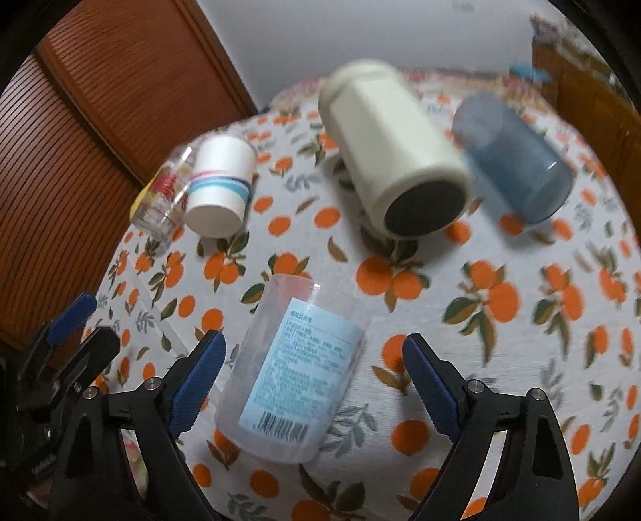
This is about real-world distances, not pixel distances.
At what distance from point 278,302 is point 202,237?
0.168 meters

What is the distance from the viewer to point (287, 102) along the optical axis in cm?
95.8

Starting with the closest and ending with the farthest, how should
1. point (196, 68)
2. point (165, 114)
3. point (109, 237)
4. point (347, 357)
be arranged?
point (347, 357) < point (109, 237) < point (165, 114) < point (196, 68)

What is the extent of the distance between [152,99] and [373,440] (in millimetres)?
1073

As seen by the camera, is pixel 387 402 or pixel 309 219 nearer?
pixel 387 402

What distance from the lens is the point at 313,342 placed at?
9.4 cm

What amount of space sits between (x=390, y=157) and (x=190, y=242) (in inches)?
8.22

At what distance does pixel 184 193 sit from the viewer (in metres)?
0.238

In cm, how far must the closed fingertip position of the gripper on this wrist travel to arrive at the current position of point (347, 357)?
3.1

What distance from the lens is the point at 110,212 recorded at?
58.2cm

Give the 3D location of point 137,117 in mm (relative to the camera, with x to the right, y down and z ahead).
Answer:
(-612, -514, 572)

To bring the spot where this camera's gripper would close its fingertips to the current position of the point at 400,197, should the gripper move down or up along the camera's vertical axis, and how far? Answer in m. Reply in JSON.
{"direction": "up", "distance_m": 0.071}

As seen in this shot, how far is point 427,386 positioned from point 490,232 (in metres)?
0.124

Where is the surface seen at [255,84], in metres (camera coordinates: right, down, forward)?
(-0.532, -1.640, 1.748)

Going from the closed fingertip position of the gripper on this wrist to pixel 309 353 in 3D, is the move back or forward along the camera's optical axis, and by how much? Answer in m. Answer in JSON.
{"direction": "back", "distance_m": 0.037}

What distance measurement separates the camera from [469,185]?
0.111 m

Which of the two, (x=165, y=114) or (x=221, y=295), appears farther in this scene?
(x=165, y=114)

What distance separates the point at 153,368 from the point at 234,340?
0.095 meters

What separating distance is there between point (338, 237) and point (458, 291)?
0.092m

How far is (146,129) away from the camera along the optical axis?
2.043ft

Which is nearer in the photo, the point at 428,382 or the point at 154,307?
the point at 428,382

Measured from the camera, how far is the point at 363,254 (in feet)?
0.547

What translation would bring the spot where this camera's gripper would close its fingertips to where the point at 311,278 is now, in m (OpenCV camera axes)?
(-0.003, -0.028, 0.040)

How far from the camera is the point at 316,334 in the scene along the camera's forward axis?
9.5 cm

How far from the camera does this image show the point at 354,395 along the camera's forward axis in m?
0.123

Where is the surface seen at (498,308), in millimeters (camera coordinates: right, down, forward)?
(113, 26, 118)

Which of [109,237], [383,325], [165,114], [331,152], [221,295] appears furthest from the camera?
[165,114]
